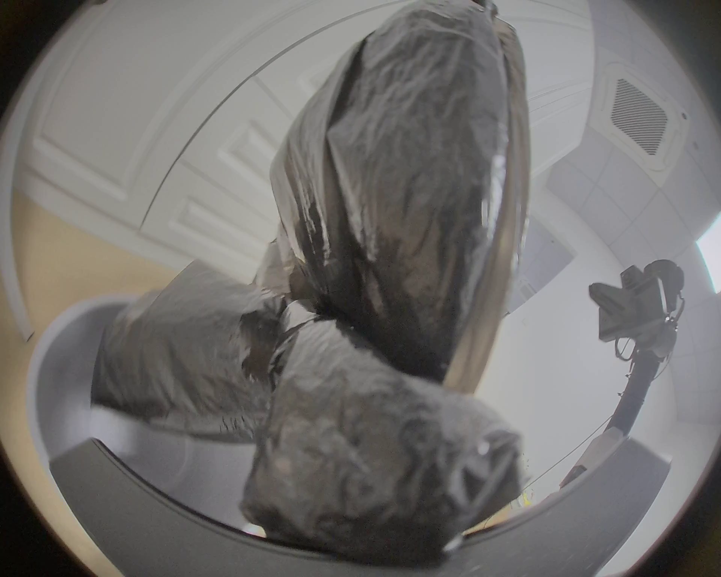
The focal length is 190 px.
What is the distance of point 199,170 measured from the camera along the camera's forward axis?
0.812 ft

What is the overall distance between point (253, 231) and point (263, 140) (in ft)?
0.667

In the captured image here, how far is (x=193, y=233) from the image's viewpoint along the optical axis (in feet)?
1.091

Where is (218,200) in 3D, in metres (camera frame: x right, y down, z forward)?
(-0.277, -0.175, 0.311)

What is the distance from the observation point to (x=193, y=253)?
0.367 meters

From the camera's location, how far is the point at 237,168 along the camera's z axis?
283 mm

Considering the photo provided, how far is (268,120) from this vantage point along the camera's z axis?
0.241 meters

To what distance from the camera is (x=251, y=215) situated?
372mm

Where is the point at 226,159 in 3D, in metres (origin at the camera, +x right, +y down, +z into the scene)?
(-0.233, -0.228, 0.261)

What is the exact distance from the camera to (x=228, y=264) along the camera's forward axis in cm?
44.3

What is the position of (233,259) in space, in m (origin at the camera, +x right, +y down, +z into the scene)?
(-0.320, -0.076, 0.440)

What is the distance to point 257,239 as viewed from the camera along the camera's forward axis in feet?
1.401

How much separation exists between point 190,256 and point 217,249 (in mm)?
70

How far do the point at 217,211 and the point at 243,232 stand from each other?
0.261ft

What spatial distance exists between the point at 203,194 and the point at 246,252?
18.0 centimetres

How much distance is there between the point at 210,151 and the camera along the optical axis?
234mm
